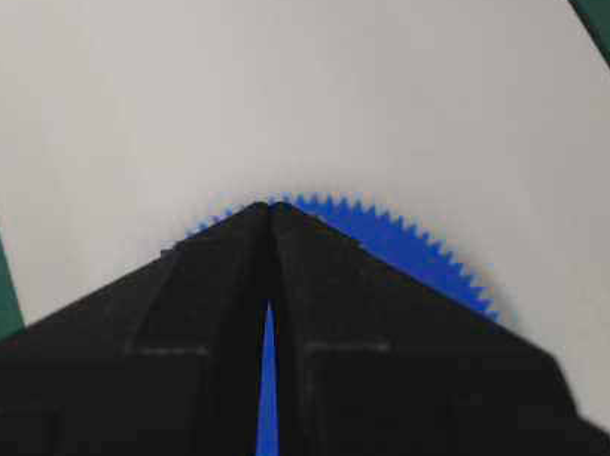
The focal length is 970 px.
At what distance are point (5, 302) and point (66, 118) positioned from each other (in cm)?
7.2

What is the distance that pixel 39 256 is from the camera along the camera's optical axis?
1.090 ft

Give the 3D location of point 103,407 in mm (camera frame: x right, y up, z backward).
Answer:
(-16, -14, -75)

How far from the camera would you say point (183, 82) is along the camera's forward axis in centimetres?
36.1

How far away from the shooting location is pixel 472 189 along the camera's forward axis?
0.34m

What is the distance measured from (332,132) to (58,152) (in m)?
0.10

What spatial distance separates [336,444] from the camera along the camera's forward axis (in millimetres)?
72

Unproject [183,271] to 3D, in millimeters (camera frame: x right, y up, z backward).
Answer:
(-13, -5, -107)

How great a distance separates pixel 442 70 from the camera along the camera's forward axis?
1.193ft

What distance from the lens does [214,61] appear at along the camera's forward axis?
0.36 metres

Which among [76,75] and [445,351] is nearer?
[445,351]

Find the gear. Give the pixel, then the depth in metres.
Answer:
[399, 244], 0.330 metres

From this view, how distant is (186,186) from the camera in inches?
13.52

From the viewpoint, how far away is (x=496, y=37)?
0.37m

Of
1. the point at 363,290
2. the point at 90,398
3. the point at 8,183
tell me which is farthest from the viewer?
the point at 8,183

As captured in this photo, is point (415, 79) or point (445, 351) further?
point (415, 79)

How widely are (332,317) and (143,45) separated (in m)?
0.29

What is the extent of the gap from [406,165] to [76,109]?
0.405 feet
